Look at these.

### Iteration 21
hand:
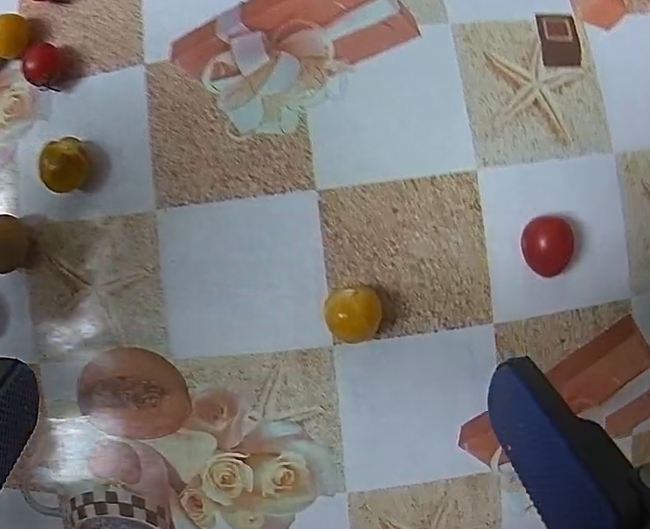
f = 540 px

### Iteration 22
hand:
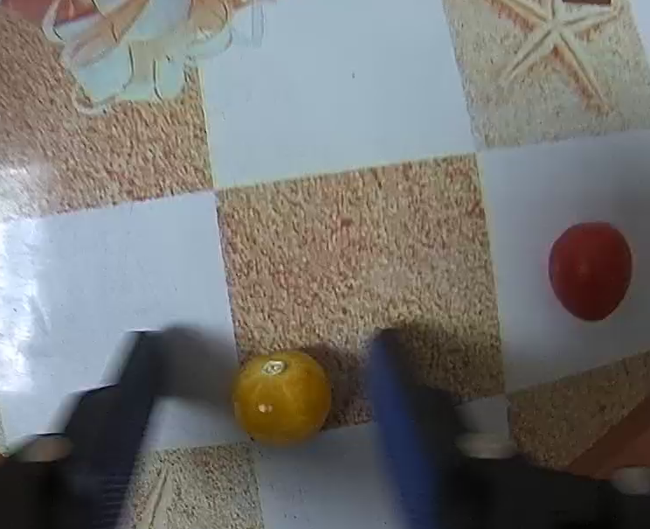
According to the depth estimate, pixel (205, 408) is 12.6 centimeters from the camera.

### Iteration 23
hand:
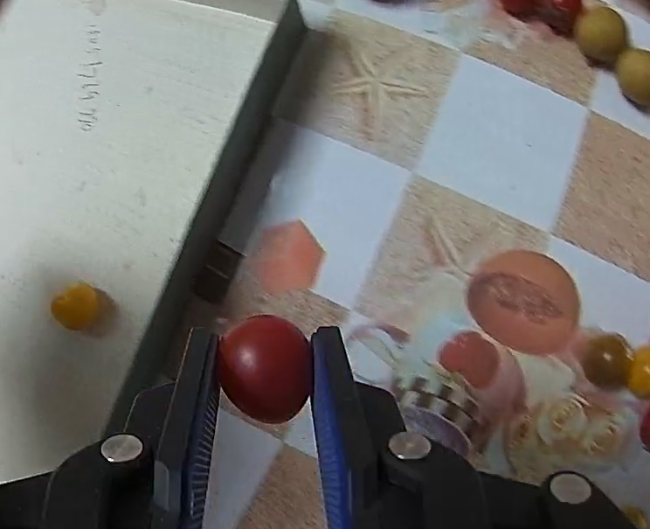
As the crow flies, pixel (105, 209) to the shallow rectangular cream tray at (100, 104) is 5.6 centimeters.
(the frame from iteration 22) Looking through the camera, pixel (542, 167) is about 13.2 centimeters away.
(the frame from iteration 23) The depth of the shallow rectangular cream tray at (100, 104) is 24.3 centimeters.
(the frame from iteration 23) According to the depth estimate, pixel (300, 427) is 22.3 centimeters from the camera.
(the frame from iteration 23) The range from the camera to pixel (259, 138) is 23.7 centimeters.
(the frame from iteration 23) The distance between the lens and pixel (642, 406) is 20.7 centimeters.
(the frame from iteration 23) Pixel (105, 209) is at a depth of 23.6 centimeters.
